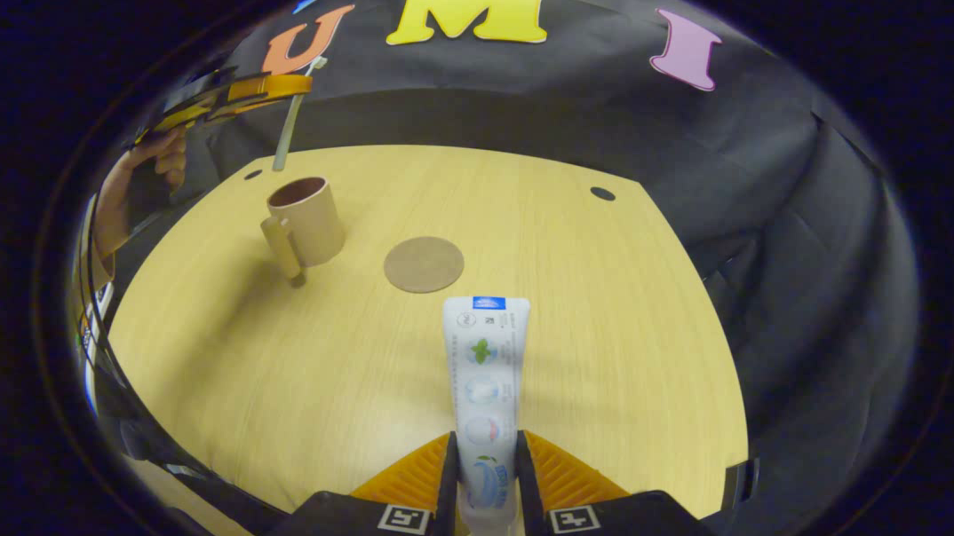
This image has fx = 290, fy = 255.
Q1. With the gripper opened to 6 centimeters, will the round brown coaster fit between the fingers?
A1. Nope.

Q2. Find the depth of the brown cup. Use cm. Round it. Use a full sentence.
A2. Seen from the camera, the brown cup lies at a depth of 25 centimeters.

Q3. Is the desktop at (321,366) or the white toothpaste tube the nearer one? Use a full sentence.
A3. Between the desktop and the white toothpaste tube, the one that comes first in depth is the white toothpaste tube.

